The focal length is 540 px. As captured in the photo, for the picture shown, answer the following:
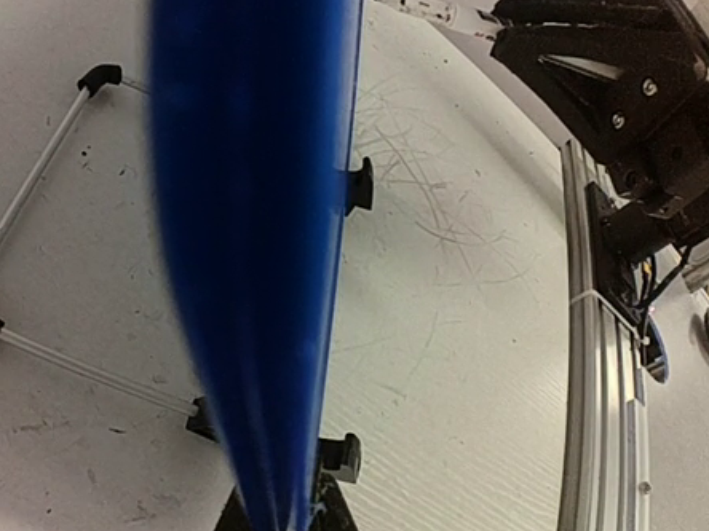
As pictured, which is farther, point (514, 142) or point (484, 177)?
point (514, 142)

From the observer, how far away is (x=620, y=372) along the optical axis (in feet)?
1.427

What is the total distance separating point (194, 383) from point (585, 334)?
349 millimetres

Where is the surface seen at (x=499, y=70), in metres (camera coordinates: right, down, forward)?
(0.185, -0.238, 0.635)

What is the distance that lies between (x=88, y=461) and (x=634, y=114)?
0.810 feet

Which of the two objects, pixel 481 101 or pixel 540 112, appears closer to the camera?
pixel 481 101

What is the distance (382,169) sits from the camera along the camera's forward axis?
0.375 m

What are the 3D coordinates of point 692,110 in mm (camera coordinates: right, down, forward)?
(140, -59, 188)

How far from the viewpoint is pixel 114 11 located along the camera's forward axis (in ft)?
0.929

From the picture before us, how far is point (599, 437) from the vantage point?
1.204 ft

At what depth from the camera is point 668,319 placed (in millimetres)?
624

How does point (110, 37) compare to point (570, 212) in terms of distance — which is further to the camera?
point (570, 212)

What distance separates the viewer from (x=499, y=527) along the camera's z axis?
279 mm

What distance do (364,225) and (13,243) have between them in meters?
0.203

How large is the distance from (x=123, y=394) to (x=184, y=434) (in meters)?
0.028

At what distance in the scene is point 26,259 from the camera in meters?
0.187

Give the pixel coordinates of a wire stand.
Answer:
(27, 188)

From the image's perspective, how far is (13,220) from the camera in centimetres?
19.0
